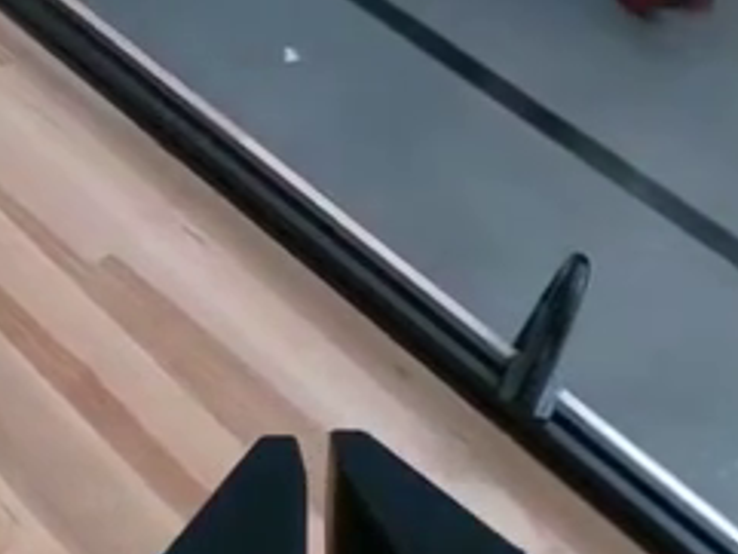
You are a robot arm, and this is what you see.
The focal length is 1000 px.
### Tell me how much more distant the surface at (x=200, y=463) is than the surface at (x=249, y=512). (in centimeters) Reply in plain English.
The surface at (x=200, y=463) is 33.0 centimeters farther back.

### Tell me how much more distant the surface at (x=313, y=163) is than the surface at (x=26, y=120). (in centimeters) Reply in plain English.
The surface at (x=313, y=163) is 131.0 centimeters farther back.

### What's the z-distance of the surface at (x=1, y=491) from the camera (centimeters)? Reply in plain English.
I'd estimate 38.1 centimeters.

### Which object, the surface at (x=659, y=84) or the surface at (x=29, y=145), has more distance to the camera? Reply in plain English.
It's the surface at (x=659, y=84).

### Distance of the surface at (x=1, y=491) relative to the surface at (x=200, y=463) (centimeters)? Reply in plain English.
Roughly 8.3 centimeters in a straight line.

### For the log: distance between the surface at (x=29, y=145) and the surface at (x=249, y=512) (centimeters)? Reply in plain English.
About 46.4 centimeters.

